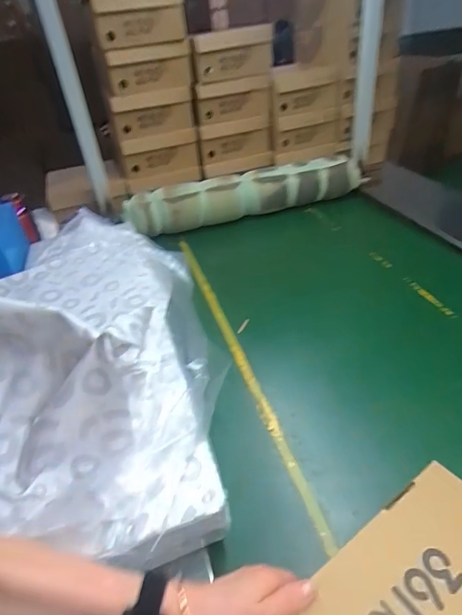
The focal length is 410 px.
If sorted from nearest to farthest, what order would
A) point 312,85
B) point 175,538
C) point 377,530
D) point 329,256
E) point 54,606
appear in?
point 54,606 → point 377,530 → point 175,538 → point 329,256 → point 312,85

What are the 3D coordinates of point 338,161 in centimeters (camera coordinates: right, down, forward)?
(35.2, -47.7, 133.5)

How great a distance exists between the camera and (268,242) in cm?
131.5

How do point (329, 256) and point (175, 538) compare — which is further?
point (329, 256)

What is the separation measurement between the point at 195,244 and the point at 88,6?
2.308 ft

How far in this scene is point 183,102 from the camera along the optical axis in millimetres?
1279

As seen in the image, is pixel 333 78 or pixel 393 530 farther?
pixel 333 78

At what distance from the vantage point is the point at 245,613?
1.079 feet

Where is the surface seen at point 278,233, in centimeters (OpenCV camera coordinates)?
(15.2, -23.5, 130.0)

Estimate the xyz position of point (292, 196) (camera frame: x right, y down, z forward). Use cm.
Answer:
(21.0, -37.8, 139.3)

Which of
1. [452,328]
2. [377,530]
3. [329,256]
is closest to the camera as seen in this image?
[377,530]

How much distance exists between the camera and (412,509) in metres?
0.415

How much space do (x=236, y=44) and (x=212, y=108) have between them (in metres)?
0.200

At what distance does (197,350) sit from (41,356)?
0.865ft

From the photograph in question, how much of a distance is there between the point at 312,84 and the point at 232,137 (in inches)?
12.93

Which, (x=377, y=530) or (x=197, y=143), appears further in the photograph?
(x=197, y=143)

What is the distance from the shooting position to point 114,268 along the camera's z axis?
896mm

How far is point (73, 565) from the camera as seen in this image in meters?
0.336

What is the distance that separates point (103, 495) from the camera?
0.461 meters

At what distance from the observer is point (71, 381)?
47.7 centimetres

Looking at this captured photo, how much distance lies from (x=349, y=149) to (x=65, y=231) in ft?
3.538

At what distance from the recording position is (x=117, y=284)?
2.779ft

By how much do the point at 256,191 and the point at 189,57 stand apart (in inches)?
17.33
